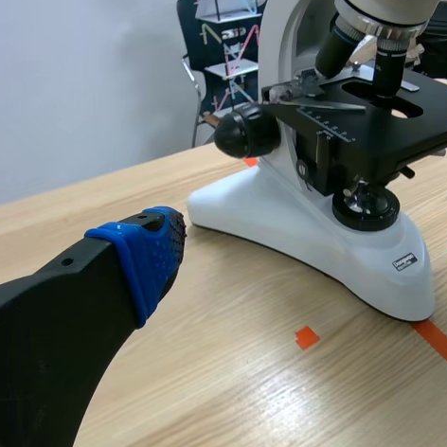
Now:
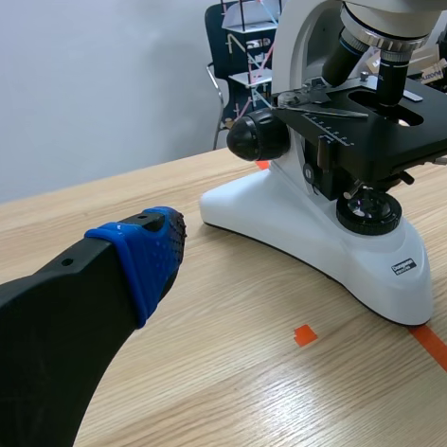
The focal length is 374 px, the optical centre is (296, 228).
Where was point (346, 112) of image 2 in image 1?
[342, 105]
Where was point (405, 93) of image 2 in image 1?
[402, 83]
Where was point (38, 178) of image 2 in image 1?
[9, 181]
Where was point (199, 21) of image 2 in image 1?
[171, 11]
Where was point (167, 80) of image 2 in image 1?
[140, 73]
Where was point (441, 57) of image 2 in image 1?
[418, 42]
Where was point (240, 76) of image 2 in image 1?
[216, 67]
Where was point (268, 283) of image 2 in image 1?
[264, 285]
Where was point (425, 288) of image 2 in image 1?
[427, 283]
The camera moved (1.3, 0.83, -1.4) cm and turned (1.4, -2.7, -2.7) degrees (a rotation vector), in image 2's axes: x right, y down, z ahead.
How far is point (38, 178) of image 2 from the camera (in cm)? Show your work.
Same point in image 1: (9, 181)
Lens distortion: too large to triangulate
Estimated depth: about 135.2 cm
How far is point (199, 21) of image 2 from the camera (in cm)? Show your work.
Same point in image 1: (171, 11)
Lens distortion: small
Without the rotation = (171, 11) rotated by (-1.4, 2.7, 2.7) degrees = (202, 21)
Parallax in x = 202 - 199 = 3 px, too small to triangulate
Estimated depth: about 144.1 cm
